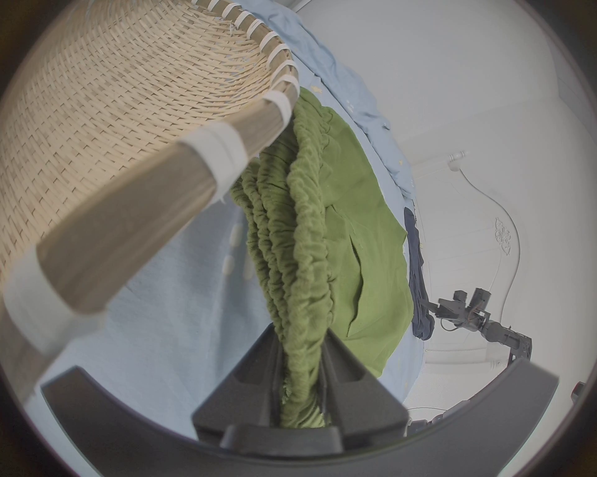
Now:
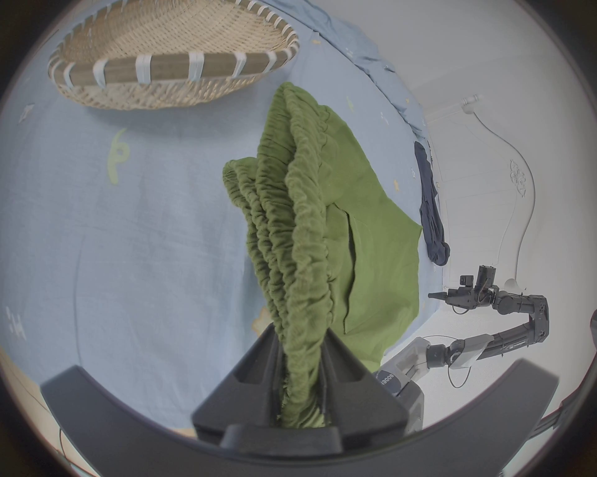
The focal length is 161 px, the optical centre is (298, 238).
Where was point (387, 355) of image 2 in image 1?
hidden
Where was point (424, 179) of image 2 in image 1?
[412, 249]
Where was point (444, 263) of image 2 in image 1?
[428, 337]
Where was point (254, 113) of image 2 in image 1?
[181, 253]
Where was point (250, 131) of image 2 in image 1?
[172, 305]
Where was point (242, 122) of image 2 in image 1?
[153, 286]
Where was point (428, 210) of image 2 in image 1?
[415, 284]
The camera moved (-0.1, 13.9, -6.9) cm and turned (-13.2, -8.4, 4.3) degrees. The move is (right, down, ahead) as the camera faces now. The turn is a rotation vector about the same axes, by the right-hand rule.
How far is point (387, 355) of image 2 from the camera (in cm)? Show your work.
Match in image 1: hidden, so can't triangulate
Depth by eye ≈ 31.1 cm
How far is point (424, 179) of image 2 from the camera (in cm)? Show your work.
Match in image 1: (412, 249)
Lens distortion: too large to triangulate
Depth by eye ≈ 56.1 cm
